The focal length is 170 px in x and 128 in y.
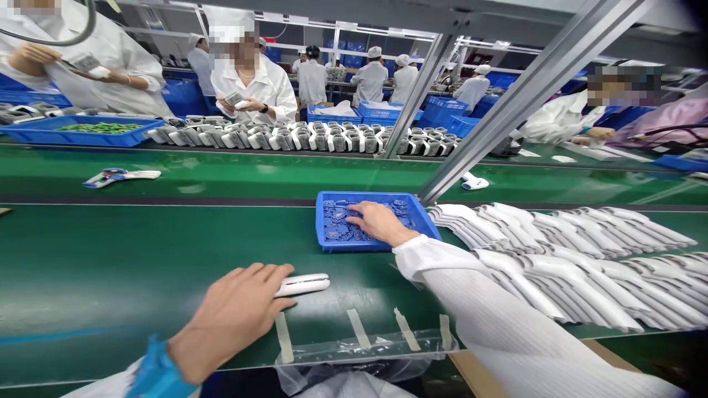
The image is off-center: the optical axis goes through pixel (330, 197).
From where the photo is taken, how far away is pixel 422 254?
0.23 m

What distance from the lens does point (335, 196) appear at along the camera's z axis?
17.48 inches

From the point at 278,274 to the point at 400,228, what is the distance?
21.0 centimetres

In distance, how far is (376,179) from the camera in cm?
88.7

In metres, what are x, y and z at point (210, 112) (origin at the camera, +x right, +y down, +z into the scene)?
(-2.099, -1.964, 3.008)

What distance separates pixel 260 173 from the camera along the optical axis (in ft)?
4.55

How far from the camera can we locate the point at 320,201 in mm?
396

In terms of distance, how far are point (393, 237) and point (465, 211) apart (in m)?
0.29

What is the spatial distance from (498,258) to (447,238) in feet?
0.41

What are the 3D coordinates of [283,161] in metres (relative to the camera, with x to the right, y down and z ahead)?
(-0.211, -0.208, 0.779)

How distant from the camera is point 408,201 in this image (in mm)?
447

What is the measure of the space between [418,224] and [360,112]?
6.296 feet

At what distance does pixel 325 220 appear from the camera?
0.42 metres

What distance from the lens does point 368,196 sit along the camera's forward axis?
0.47 meters

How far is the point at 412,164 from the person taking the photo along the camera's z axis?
33.76 inches

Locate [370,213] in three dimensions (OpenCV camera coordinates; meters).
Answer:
(0.075, 0.043, 0.325)
